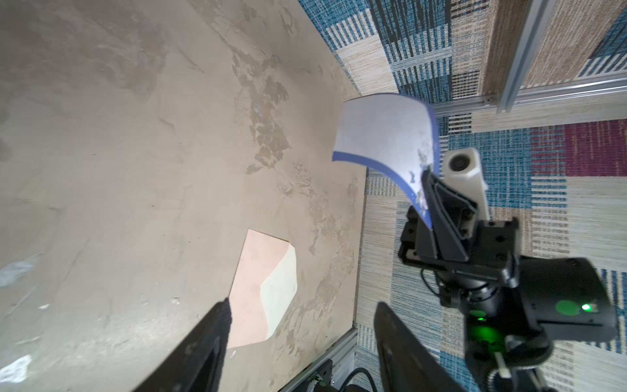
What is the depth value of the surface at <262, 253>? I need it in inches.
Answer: It's about 14.6 in away.
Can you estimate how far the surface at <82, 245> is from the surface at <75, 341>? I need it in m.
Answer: roughly 0.079 m
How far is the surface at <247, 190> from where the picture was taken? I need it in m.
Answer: Roughly 0.341 m.
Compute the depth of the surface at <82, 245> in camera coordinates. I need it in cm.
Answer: The surface at <82, 245> sits about 19.3 cm away.
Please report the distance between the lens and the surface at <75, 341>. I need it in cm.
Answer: Maybe 19.1 cm.
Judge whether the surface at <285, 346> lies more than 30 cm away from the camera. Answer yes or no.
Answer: yes
